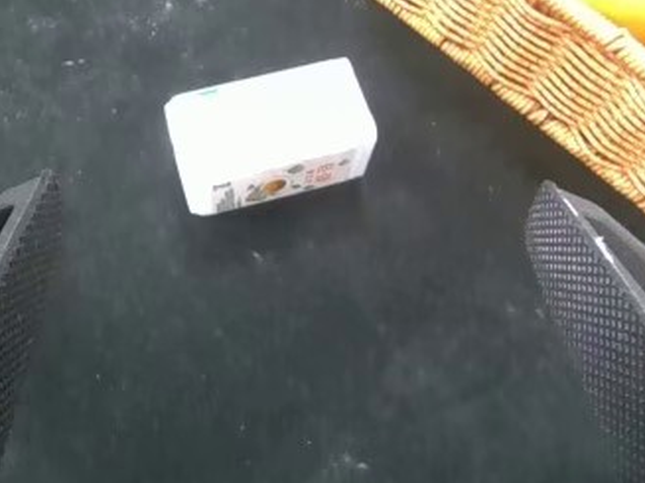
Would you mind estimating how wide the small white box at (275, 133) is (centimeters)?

Approx. 5.2 cm.

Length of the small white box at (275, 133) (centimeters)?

Approx. 8.2 cm.

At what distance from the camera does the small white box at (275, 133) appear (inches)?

Approx. 10.3 in.

